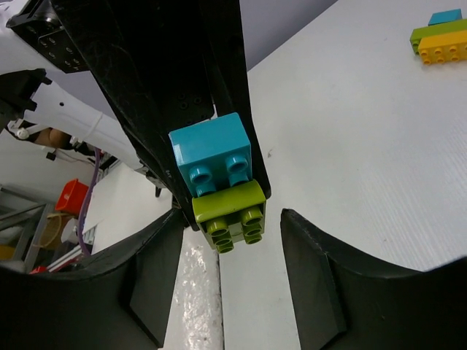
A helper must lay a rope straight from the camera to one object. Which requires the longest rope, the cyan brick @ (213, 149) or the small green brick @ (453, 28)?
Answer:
The small green brick
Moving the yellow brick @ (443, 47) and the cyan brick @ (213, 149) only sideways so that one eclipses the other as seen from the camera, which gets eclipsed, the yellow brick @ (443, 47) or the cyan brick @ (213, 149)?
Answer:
The yellow brick
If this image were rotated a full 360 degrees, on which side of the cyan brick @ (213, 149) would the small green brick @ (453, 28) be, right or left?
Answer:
Right
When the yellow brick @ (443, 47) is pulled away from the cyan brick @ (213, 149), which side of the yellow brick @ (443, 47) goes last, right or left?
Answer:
Left
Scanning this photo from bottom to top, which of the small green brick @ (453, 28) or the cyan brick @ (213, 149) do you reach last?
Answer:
The small green brick
